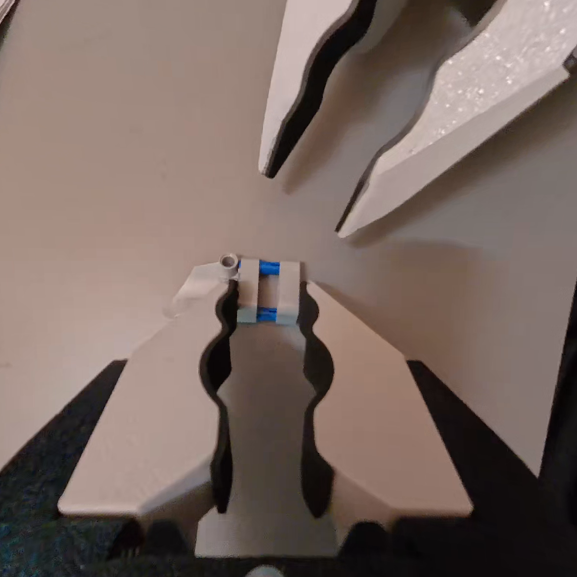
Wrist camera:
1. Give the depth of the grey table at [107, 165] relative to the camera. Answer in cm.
15.9
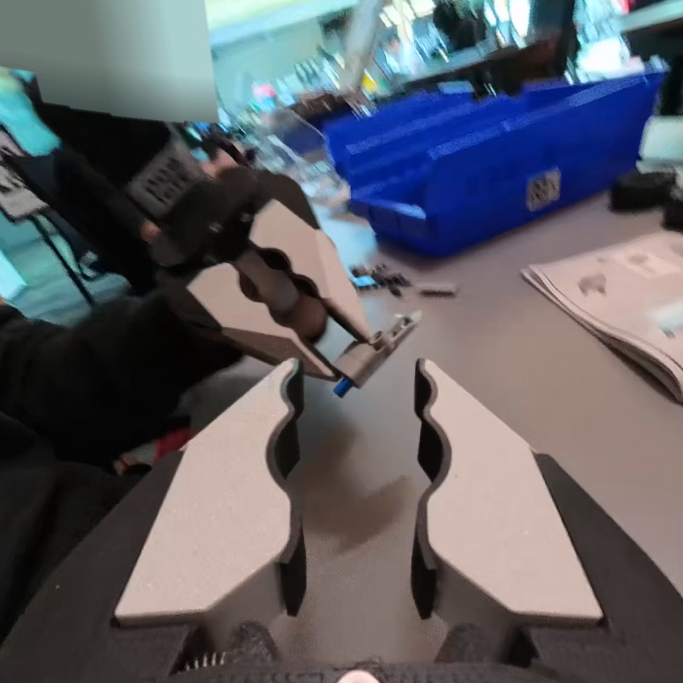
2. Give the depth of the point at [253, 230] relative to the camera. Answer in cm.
23.3
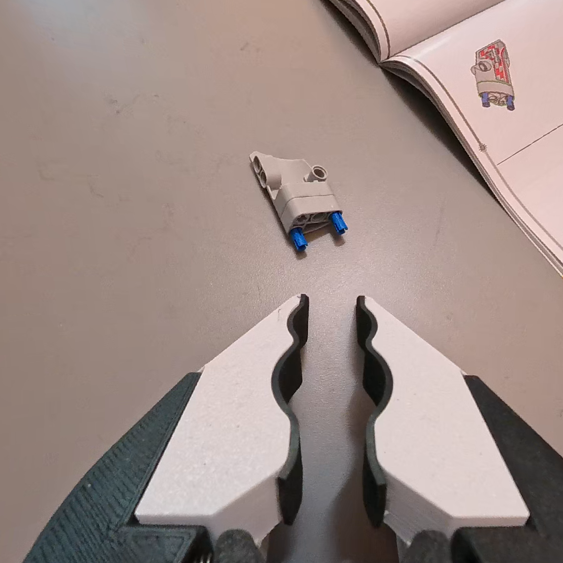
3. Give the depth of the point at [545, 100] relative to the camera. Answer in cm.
17.7
